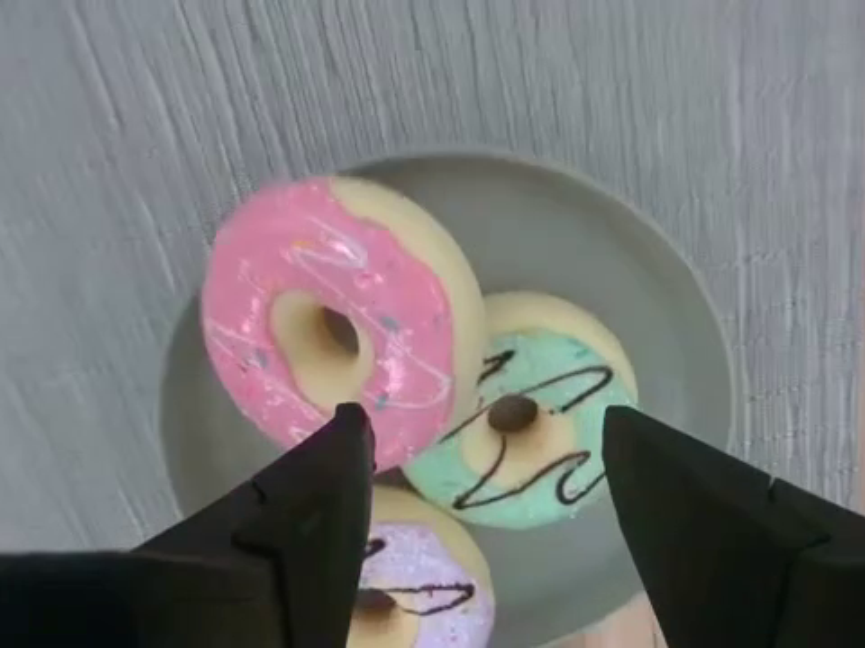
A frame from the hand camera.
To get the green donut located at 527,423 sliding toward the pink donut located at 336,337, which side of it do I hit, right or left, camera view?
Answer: right
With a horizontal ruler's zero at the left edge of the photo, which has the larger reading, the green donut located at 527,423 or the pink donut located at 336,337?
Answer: the green donut
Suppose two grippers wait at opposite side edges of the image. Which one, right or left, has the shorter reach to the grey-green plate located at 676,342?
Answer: right
